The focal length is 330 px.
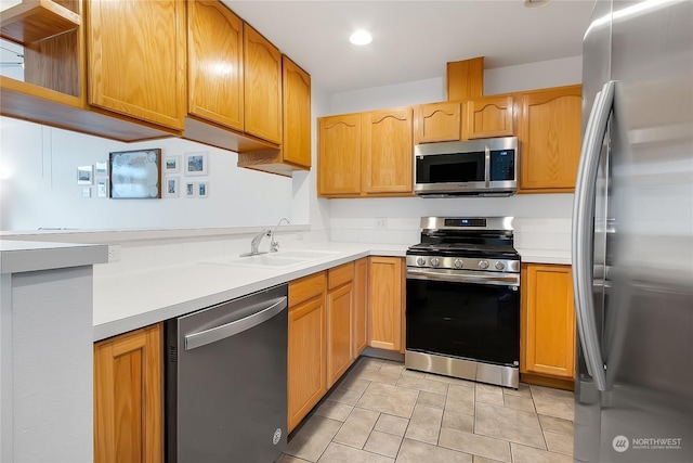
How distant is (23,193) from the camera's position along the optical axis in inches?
167

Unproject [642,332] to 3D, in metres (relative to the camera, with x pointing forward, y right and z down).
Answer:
(0.55, 0.49, 0.17)

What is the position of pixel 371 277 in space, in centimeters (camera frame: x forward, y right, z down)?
(270, 21, 37)

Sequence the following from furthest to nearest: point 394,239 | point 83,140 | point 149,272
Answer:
point 83,140 → point 394,239 → point 149,272

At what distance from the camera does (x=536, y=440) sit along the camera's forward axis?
1.74 metres

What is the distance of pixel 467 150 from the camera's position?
2570mm

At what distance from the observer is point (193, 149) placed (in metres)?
3.45

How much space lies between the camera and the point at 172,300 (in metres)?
1.04

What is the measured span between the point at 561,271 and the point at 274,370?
1939 millimetres

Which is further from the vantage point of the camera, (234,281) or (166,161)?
(166,161)

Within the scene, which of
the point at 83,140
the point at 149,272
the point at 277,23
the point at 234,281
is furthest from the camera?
the point at 83,140

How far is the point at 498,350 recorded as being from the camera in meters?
2.29

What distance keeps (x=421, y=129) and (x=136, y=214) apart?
3265mm

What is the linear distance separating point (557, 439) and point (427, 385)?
0.80 metres

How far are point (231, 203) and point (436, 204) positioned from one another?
6.78 ft

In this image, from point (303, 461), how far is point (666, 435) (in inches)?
60.6

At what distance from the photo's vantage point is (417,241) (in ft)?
10.2

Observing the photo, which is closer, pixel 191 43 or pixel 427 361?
pixel 191 43

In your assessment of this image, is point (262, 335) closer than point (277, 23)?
Yes

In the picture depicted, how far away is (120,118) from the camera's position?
143 centimetres

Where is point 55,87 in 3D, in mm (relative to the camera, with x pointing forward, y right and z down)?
(1314, -1162, -576)

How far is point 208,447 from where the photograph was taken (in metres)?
1.12

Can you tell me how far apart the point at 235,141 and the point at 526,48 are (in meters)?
2.27
